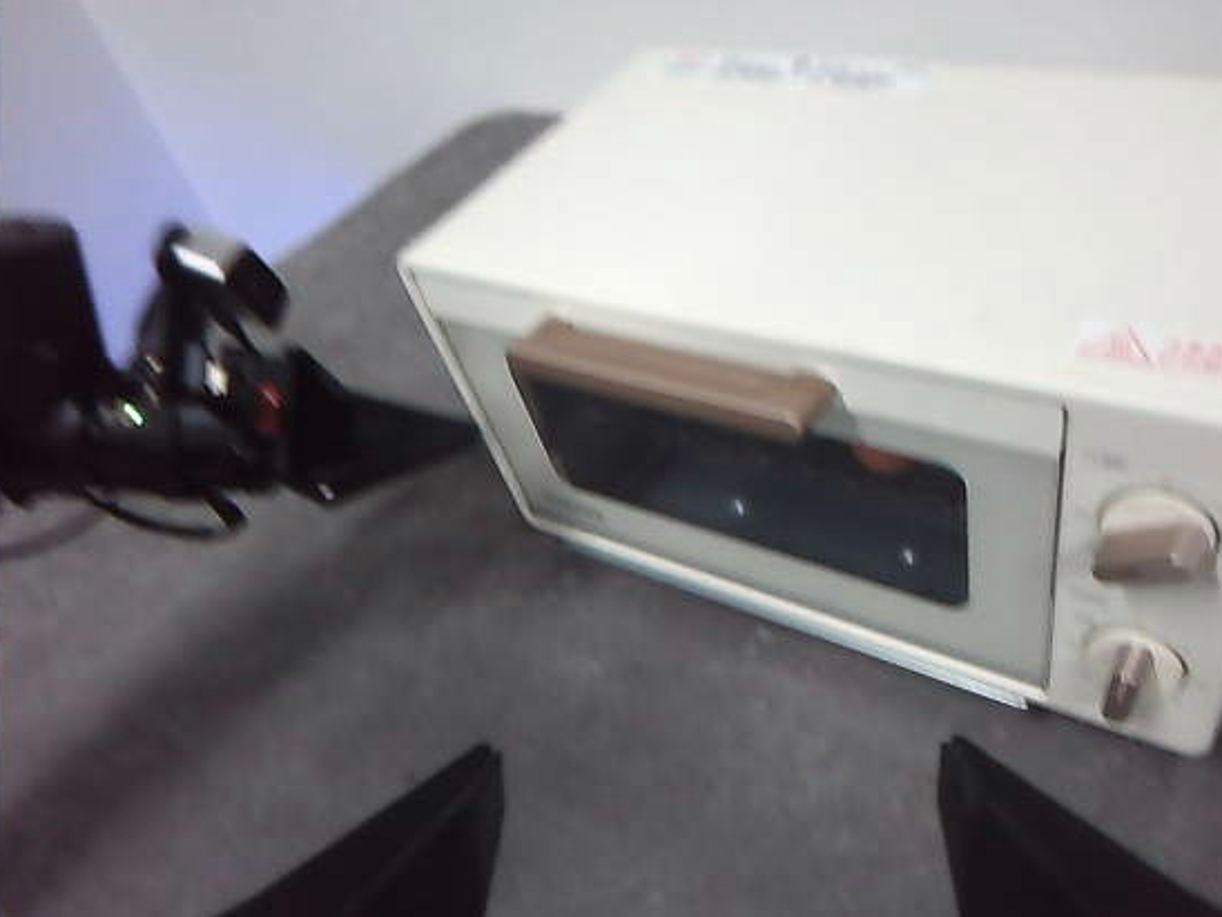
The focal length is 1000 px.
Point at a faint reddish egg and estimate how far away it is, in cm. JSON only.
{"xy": [879, 462], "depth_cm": 38.4}
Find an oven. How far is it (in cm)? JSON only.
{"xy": [879, 224], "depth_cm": 38.5}
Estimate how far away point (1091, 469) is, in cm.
32.3
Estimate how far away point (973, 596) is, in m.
0.411
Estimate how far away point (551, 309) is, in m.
0.408
